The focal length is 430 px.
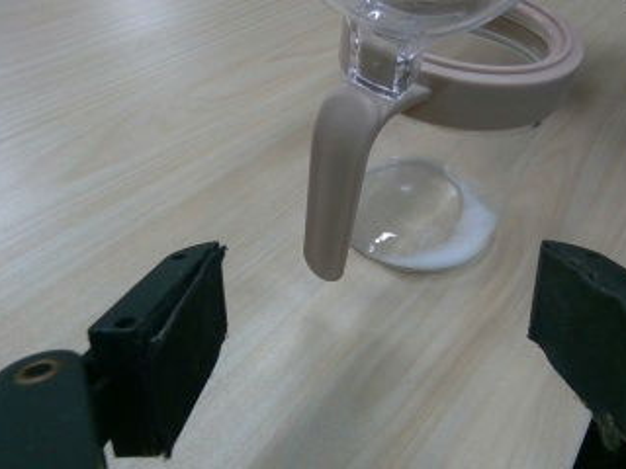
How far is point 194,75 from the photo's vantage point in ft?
0.92

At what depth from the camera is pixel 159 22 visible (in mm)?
327

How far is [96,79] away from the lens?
271 mm

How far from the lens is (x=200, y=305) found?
0.279 ft

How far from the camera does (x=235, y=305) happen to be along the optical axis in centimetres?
16.9

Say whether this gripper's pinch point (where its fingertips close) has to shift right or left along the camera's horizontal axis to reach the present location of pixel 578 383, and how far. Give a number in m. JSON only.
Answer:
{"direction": "right", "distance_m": 0.034}

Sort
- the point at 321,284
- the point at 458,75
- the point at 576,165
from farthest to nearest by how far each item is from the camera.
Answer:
1. the point at 576,165
2. the point at 321,284
3. the point at 458,75

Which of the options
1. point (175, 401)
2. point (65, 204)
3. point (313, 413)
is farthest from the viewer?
point (65, 204)

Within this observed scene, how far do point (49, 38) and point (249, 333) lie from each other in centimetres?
27.0

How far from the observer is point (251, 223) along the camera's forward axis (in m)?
0.20

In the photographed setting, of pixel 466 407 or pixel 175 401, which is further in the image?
pixel 466 407

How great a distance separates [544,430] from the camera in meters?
0.14

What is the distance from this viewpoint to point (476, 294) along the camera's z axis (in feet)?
0.57

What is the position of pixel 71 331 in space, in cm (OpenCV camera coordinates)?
(-8.7, 3.5, 16.0)

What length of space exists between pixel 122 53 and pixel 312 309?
23.3 cm

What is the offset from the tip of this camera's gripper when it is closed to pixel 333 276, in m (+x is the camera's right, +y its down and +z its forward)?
(-0.011, 0.007, 0.034)

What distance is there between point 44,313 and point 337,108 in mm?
134

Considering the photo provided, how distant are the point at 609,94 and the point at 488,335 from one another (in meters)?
0.24

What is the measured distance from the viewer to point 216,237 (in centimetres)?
19.1

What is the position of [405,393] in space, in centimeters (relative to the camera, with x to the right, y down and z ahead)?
(3.3, 5.6, 14.7)

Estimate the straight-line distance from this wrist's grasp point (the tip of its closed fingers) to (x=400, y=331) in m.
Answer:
0.06

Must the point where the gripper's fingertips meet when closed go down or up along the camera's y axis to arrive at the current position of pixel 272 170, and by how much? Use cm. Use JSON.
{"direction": "up", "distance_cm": 4.0}

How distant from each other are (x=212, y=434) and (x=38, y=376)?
3.34 inches

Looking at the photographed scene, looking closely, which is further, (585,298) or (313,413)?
(313,413)

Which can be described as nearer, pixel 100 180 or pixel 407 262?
pixel 407 262

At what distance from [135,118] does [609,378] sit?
249 millimetres

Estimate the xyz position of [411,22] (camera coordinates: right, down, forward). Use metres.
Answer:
(0.024, -0.050, 0.099)
